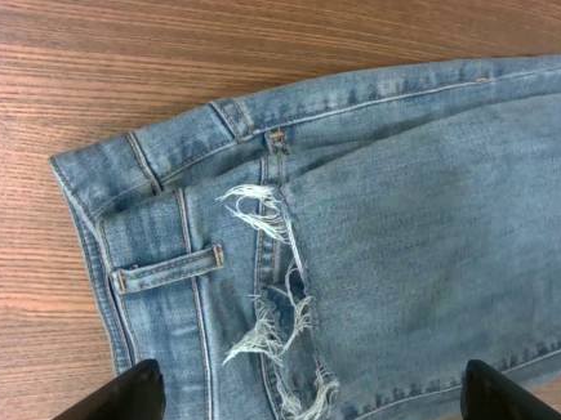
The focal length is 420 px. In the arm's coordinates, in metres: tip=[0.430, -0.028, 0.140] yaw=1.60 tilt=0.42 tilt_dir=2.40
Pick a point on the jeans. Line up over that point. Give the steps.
Jeans: at (372, 226)
Where the gripper would land: (239, 256)
Offset right in the image ≈ 0.080 m
Offset up in the image ≈ 0.013 m
Image right, in the arm's axes = (cos(yaw), sin(yaw)) = (cos(1.60), sin(1.60)) = (-0.029, 1.000)
Image up, in the arm's axes = (-sin(yaw), cos(yaw)) = (-1.000, -0.029)
Move = offset right × image right + offset up × image up = 0.080 × (-0.029, 1.000) + 0.013 × (-1.000, -0.029) = (-0.015, 0.080) m
New position = tip + move = (0.430, -0.028) + (-0.015, 0.080) = (0.415, 0.052) m
Length of the move = √((-0.015)² + 0.080²) = 0.081 m
Lined up already (within 0.02 m)? 0.081 ≥ 0.02, so no
